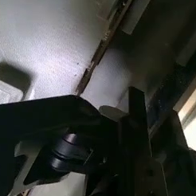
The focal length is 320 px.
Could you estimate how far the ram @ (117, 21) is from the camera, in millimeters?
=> Somewhere near 120 mm.
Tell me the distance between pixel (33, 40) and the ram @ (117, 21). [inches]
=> It comes to 1.9 in.
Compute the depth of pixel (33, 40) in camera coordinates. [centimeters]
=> I'd say 15.0 cm.
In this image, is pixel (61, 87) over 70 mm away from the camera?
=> Yes.
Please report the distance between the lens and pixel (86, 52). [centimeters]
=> Pixel (86, 52) sits about 15.0 cm away.
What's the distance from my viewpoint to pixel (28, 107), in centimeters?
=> Close to 10.4 cm.
